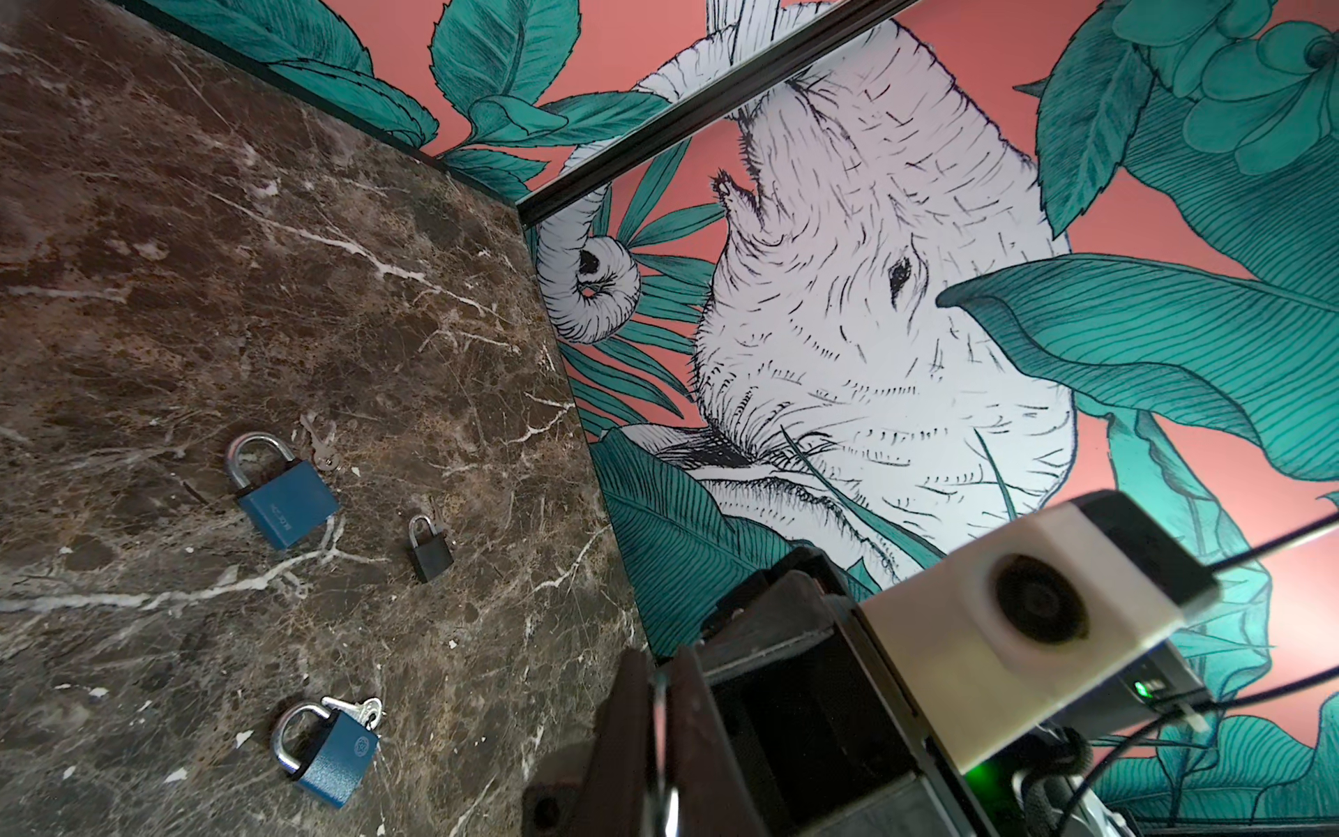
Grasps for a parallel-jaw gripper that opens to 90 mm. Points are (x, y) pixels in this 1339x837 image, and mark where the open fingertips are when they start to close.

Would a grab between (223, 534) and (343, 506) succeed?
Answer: Yes

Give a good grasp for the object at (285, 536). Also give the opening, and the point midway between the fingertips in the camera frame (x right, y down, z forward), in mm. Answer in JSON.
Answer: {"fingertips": [[218, 518], [312, 460]], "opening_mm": 65, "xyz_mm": [-253, 51, 308]}

